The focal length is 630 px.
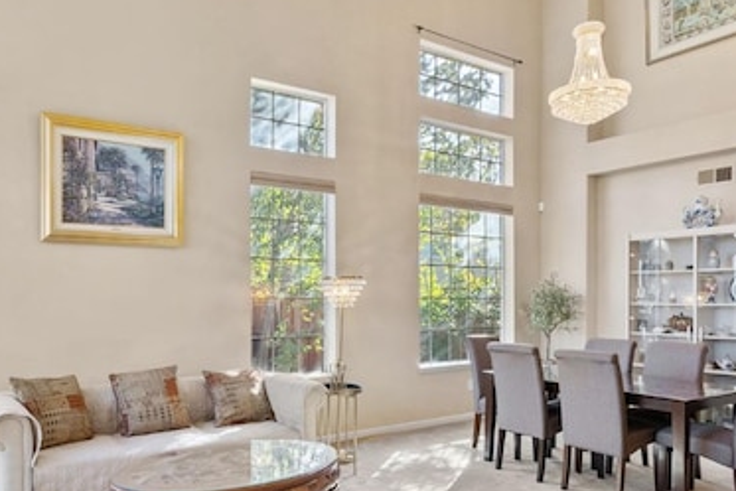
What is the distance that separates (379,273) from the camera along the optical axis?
6.07 m

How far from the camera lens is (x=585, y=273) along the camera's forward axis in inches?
286

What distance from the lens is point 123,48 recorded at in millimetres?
4604

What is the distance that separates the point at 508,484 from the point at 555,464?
0.80 meters

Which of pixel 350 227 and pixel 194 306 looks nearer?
pixel 194 306

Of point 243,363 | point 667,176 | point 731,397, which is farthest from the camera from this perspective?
point 667,176

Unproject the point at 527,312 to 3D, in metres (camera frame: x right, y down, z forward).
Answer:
(1.76, 0.78, 7.35)

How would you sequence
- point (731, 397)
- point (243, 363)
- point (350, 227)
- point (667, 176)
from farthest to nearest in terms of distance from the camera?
point (667, 176) > point (350, 227) > point (243, 363) > point (731, 397)

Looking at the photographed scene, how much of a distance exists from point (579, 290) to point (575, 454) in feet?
8.48

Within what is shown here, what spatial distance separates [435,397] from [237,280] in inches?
100.0

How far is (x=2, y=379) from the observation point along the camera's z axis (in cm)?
385

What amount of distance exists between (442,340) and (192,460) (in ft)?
13.0

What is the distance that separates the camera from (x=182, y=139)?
15.8ft

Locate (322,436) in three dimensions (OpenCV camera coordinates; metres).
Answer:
(-0.40, 1.66, 5.34)

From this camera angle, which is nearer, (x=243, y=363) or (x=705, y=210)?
(x=243, y=363)

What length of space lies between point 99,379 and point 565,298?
16.2 ft

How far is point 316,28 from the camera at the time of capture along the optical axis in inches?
229

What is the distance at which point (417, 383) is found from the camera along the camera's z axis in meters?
6.29

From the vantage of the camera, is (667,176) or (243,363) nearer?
(243,363)

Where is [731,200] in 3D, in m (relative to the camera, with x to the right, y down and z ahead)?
(3.39, -0.39, 6.53)

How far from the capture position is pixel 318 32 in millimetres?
5821

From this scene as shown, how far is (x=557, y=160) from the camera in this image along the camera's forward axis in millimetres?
7614

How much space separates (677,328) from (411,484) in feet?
11.7
